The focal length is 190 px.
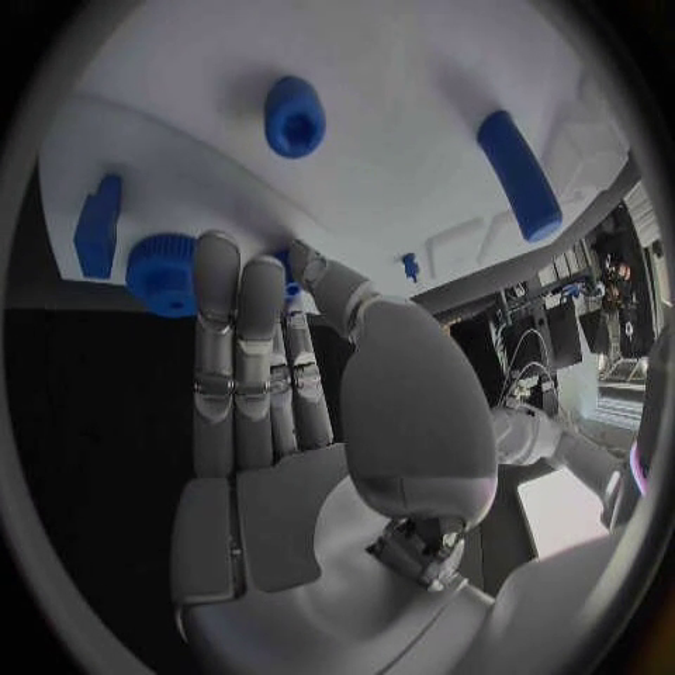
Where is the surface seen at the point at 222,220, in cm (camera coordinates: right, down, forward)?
(-5.2, -4.5, 7.6)

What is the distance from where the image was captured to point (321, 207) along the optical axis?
3.17 inches

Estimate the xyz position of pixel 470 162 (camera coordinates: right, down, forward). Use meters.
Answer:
(0.068, -0.069, 0.063)

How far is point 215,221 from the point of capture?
0.246 ft

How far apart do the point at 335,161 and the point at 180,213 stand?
6.9 cm

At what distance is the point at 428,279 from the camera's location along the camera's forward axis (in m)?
0.232

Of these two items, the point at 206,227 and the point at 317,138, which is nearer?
the point at 317,138

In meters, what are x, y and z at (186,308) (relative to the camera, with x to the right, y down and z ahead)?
(-0.091, -0.014, 0.098)

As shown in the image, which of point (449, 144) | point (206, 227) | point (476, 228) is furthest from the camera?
point (476, 228)

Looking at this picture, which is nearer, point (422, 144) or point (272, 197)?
point (422, 144)

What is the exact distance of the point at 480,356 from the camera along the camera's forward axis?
6.806ft

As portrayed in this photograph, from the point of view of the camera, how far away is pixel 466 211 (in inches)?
4.02

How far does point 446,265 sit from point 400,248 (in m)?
0.080

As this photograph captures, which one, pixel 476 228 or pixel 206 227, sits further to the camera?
pixel 476 228

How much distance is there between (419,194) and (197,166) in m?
0.103

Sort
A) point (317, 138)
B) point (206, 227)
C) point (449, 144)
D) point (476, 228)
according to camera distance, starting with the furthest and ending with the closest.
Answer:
point (476, 228)
point (206, 227)
point (449, 144)
point (317, 138)

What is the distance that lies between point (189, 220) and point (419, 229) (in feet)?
0.463

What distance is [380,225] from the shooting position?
4.24 inches

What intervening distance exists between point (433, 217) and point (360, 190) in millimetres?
64

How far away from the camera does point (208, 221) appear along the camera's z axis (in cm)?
7.3

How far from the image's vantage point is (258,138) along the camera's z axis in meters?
0.042

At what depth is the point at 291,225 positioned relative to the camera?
96mm

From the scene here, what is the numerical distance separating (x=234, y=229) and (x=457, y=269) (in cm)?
24.5
